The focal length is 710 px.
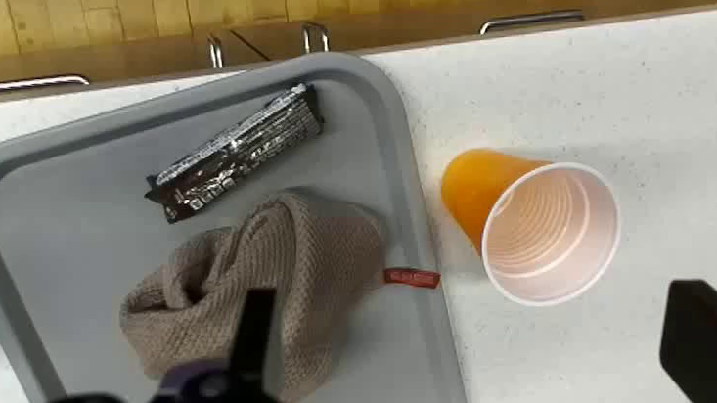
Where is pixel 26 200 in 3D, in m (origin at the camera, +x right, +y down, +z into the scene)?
(-0.215, -0.001, 0.458)

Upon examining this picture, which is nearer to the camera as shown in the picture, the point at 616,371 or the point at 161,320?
the point at 161,320

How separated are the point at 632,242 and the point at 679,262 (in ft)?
0.18

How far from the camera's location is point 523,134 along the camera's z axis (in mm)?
540

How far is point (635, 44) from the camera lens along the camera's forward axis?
1.778ft

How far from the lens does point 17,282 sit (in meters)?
0.47

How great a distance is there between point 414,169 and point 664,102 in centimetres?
21.1

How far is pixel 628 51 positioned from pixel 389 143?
196mm

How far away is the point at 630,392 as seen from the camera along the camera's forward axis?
0.64m

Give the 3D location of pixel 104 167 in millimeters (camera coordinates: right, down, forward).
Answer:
(-167, -22, 465)

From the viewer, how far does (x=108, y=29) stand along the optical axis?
124.8 cm

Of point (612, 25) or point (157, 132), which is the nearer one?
point (157, 132)

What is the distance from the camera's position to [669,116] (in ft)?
1.86

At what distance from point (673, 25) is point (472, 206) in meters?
0.23

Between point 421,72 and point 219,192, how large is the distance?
16.4 cm

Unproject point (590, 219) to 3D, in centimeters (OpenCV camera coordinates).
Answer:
(15.0, 1.2, 46.8)

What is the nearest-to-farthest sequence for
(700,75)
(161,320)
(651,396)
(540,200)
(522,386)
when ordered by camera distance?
1. (161,320)
2. (540,200)
3. (700,75)
4. (522,386)
5. (651,396)

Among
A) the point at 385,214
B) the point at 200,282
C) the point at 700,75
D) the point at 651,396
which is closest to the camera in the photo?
the point at 200,282

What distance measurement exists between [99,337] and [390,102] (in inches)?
10.35

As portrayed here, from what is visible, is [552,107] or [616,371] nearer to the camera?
[552,107]

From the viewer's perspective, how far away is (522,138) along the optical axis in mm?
541

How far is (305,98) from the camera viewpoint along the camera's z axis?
18.31 inches

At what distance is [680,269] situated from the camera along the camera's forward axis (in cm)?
61.6
